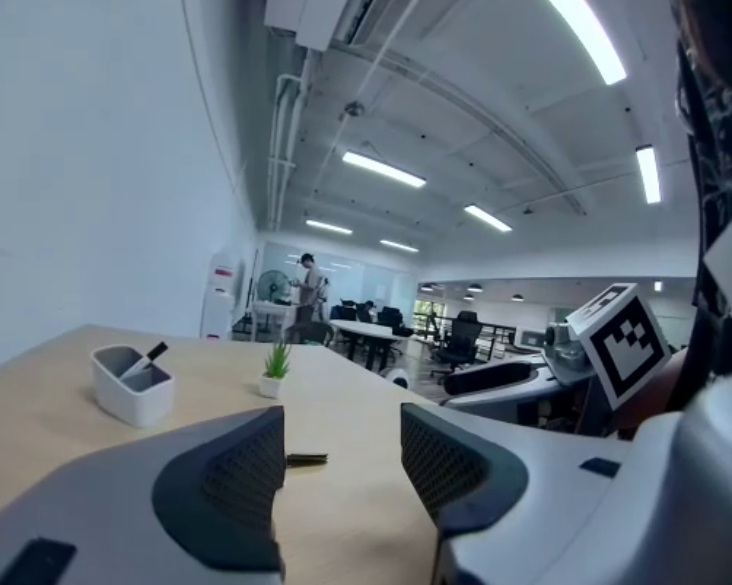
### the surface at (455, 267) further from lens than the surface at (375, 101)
Yes

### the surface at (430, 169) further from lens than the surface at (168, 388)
Yes

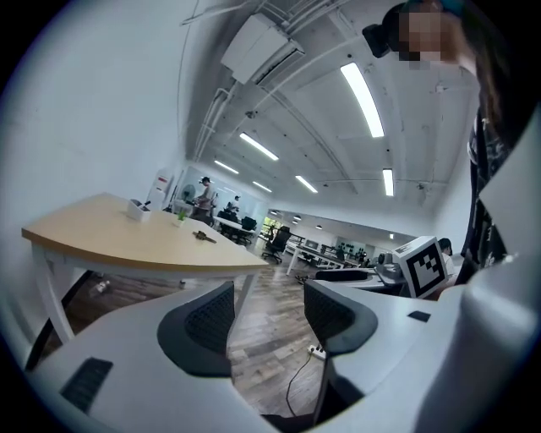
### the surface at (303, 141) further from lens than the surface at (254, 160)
No

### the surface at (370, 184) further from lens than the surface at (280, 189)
No

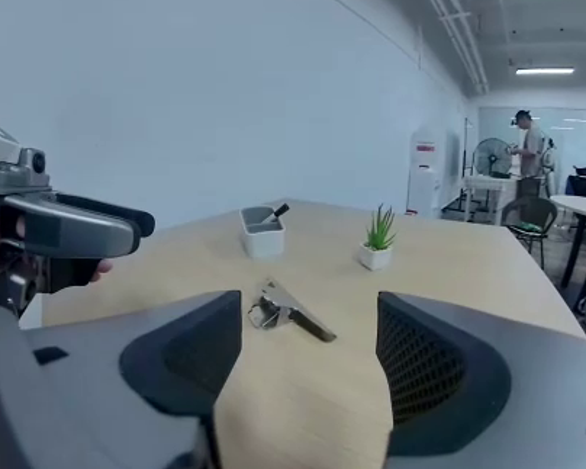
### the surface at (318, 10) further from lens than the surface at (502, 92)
No

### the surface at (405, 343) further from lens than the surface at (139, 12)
No

